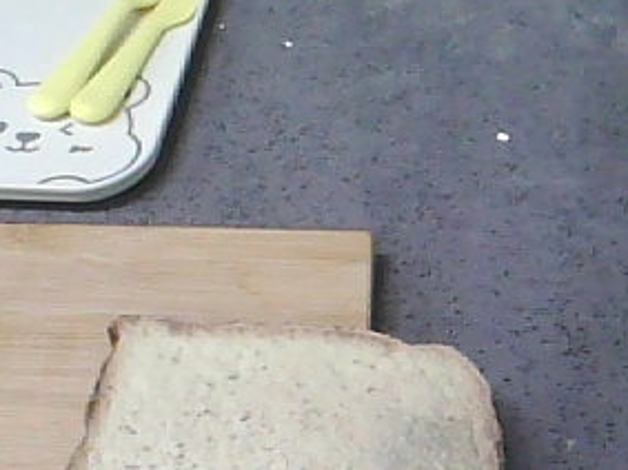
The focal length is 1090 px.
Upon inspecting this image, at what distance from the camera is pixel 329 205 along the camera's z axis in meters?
0.492

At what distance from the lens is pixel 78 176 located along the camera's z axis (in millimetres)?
506

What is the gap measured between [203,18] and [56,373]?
282 mm

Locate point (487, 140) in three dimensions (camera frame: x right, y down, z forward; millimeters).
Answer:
(82, -44, 524)

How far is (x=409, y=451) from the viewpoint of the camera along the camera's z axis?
0.345 m

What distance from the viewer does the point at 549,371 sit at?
412 mm

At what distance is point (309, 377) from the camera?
369 millimetres

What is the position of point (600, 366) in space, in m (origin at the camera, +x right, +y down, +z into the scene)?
(0.107, 0.050, 0.413)

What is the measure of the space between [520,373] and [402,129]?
164 mm

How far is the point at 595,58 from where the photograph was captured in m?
0.573

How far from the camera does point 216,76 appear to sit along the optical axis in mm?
575

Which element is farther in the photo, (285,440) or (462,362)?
(462,362)

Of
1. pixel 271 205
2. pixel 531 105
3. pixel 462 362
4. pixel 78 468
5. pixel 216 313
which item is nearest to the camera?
pixel 78 468

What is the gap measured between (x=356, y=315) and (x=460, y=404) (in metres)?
0.069

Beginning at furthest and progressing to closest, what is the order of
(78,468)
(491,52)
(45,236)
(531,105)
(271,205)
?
(491,52) → (531,105) → (271,205) → (45,236) → (78,468)

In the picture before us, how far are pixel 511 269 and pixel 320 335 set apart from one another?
110mm

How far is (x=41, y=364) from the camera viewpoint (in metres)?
0.400

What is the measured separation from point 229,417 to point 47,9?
1.146 ft

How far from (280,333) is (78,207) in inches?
6.03

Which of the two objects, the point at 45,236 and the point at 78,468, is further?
the point at 45,236

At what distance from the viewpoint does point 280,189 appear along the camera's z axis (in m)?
0.501

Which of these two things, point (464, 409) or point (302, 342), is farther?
point (302, 342)

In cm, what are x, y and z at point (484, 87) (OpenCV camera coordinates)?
(8.5, -7.4, 55.8)
